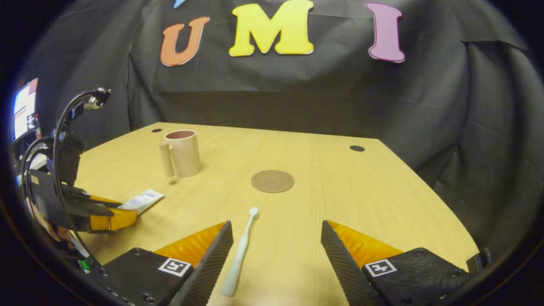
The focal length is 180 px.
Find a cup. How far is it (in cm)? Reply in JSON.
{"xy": [182, 153], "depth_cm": 32.1}
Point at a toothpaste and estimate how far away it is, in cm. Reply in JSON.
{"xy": [142, 200], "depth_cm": 23.6}
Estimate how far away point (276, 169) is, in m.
0.40
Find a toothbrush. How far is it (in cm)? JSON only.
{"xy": [239, 255], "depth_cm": 17.2}
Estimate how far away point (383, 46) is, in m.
0.48
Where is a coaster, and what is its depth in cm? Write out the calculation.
Pixel: (272, 181)
Opposite edges: (251, 181), (294, 181)
Span in pixels = 294 − 251 = 43 px
Real span ≈ 8.5 cm
Depth = focal length × real span ÷ span in pixels = 180 × 8.5 ÷ 43 = 35.6 cm
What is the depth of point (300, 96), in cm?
64.2
